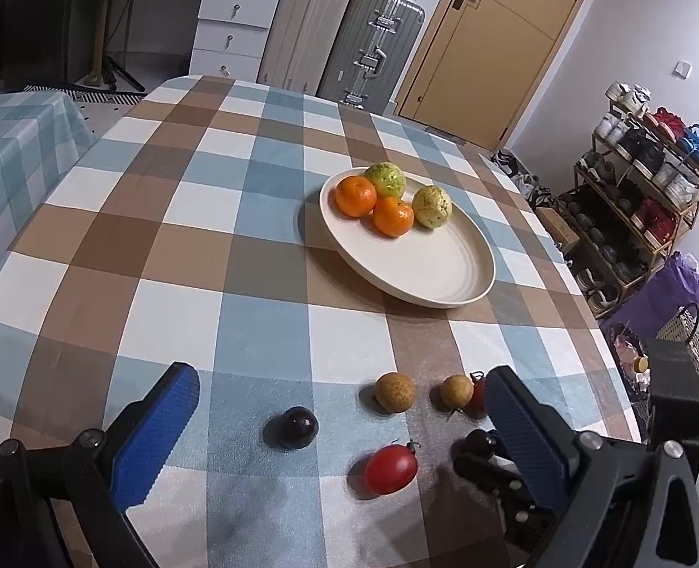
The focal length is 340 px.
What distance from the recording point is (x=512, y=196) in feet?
2.26

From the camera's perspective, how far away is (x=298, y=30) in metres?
1.31

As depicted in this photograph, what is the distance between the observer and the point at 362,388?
277mm

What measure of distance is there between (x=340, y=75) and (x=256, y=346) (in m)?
1.69

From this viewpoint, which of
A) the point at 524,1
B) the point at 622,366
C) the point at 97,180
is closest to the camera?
the point at 97,180

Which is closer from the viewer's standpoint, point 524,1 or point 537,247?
point 537,247

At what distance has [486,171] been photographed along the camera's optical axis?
28.78 inches

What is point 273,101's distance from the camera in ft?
1.91

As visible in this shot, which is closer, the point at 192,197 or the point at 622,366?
the point at 192,197

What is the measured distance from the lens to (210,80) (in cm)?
57.3

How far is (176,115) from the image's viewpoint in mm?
447

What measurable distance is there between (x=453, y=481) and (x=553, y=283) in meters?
0.41

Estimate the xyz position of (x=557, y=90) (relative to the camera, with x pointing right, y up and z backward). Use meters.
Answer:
(1.810, 1.634, -2.187)

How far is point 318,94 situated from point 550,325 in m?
1.64

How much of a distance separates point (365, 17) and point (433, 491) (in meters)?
1.82

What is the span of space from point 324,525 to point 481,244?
385 mm

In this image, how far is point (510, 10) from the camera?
1.77 m

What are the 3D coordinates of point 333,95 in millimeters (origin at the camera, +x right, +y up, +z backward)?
(-81, 995, -1615)

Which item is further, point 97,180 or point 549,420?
point 97,180

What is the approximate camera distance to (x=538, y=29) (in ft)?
6.14

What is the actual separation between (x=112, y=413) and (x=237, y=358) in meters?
0.11

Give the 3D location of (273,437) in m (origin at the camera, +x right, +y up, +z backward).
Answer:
(-0.054, -0.112, -0.225)

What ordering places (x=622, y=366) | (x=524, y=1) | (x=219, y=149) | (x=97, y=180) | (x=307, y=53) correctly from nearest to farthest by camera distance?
(x=97, y=180) → (x=219, y=149) → (x=622, y=366) → (x=307, y=53) → (x=524, y=1)
